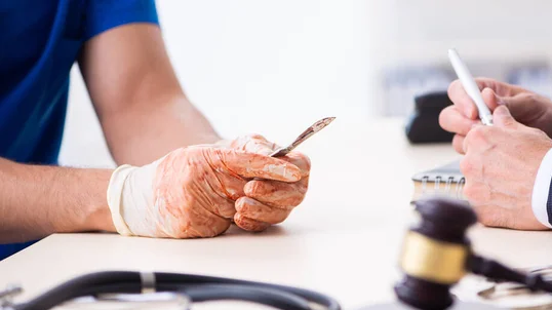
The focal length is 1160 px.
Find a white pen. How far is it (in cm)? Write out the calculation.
Position in the image: (470, 86)
Edges: (449, 48), (490, 124)
Size in the image = √((490 - 449)² + (124 - 48)²) = 86 px
Physical size ≈ 9.5 cm
Distance = focal length × physical size / size in the image = 1160 × 9.5 / 86 = 128.1 cm
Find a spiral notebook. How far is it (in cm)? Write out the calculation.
Position in the image: (440, 182)
Edges: (415, 186), (464, 179)
Size in the image = √((464 - 415)² + (186 - 179)²) = 49 px
Physical size ≈ 5.1 cm
Distance = focal length × physical size / size in the image = 1160 × 5.1 / 49 = 120.7 cm
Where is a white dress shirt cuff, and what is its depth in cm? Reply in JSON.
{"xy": [545, 184], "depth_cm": 107.0}
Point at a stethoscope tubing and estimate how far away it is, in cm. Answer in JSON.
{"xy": [196, 293], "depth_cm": 82.0}
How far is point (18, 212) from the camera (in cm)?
119.6
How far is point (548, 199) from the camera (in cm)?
105.7
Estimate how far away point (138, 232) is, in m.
1.098
